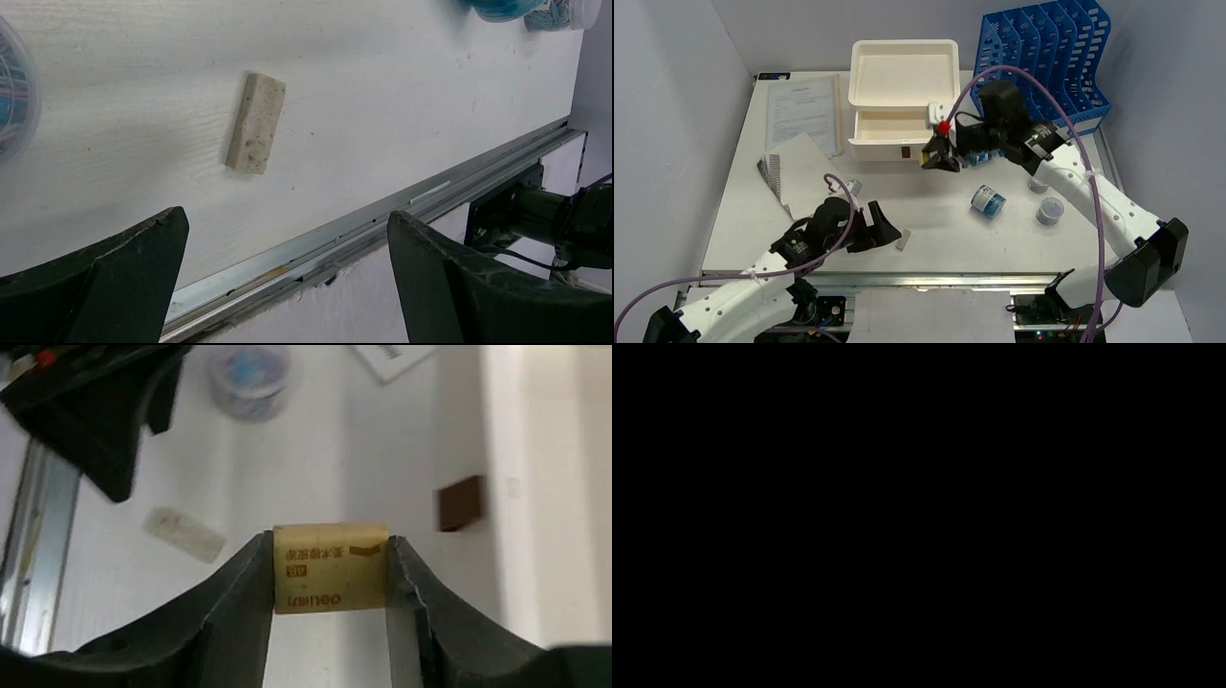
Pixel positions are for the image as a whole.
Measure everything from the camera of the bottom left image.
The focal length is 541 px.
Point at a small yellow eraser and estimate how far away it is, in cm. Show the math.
Pixel: (331, 574)
Edge pixels: (330, 523), (332, 609)
Apparent span = √((332 − 330)² + (609 − 523)²) = 86 px
Physical span ≈ 2.4 cm
Depth = focal length × physical span ÷ apparent span = 541 × 2.4 ÷ 86 = 15.1 cm
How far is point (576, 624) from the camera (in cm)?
28.2
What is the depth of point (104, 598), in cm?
39.4
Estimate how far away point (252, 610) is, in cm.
9.9
